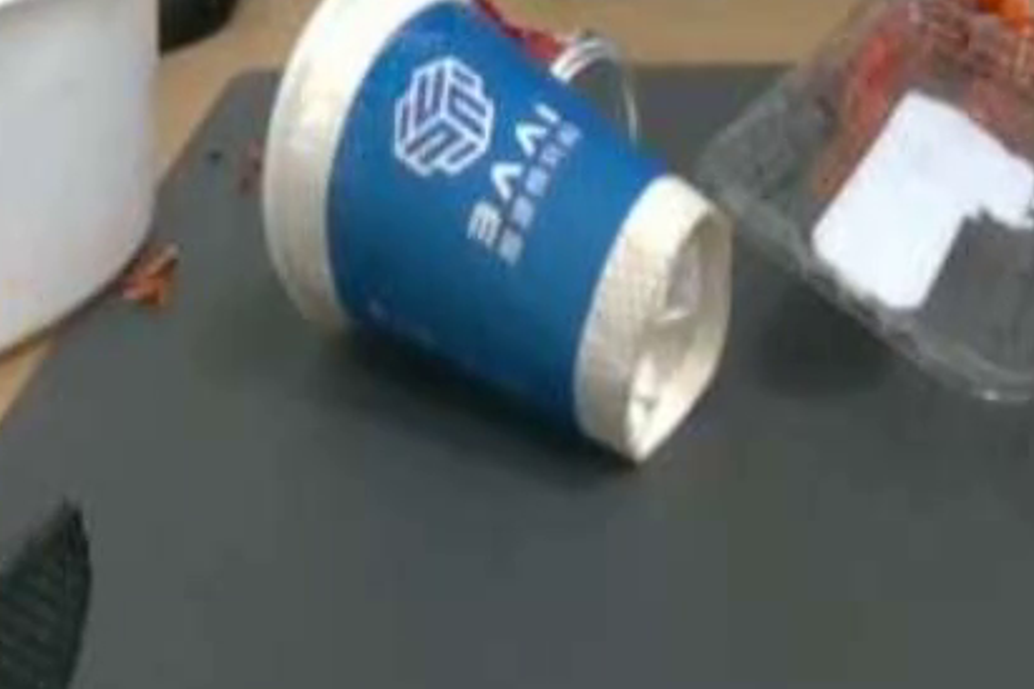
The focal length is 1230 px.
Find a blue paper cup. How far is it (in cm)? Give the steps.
Pixel: (486, 204)
Endpoints: (278, 94), (730, 297)
Size in pixels = √((730 - 278)² + (297 - 94)²) = 495 px
Real size ≈ 13.2 cm
Depth = focal length × real size / size in pixels = 1230 × 13.2 / 495 = 32.8 cm
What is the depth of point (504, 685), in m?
0.27
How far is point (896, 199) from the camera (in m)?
0.38
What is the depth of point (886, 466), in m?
0.33
